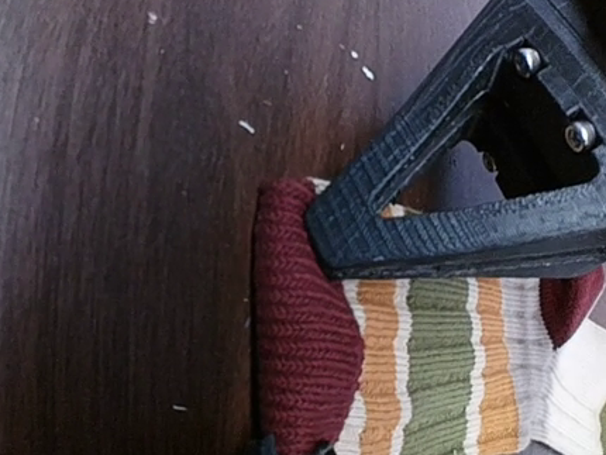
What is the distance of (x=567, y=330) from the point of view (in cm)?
18.3

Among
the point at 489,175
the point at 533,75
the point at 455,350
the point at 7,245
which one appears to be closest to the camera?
the point at 7,245

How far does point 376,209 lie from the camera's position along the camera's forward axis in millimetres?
102

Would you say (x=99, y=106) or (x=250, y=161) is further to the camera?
(x=250, y=161)

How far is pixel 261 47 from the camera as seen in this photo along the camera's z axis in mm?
116

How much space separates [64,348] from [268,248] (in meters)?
0.05

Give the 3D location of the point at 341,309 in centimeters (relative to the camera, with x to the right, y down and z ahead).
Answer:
(0.9, 1.8, 10.4)

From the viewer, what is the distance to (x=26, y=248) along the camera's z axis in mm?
76

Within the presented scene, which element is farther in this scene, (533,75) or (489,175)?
(489,175)

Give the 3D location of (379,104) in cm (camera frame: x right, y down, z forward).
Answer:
(2.4, -3.7, 14.3)

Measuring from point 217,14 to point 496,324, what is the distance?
135 millimetres

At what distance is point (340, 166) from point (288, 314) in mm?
47

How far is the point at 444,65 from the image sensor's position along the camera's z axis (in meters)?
0.10

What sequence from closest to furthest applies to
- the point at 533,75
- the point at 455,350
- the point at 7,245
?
the point at 7,245 < the point at 533,75 < the point at 455,350

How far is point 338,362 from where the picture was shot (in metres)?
0.10

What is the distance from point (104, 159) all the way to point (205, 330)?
4.0cm

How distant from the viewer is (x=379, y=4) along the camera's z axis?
152 millimetres

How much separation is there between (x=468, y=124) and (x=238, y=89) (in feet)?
0.20

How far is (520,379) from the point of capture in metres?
0.17

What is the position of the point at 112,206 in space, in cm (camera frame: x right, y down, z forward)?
(-3.7, -0.4, 8.8)

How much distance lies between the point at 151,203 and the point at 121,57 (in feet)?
0.11

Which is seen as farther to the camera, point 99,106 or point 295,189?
point 295,189

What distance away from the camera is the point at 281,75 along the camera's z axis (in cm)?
11.9
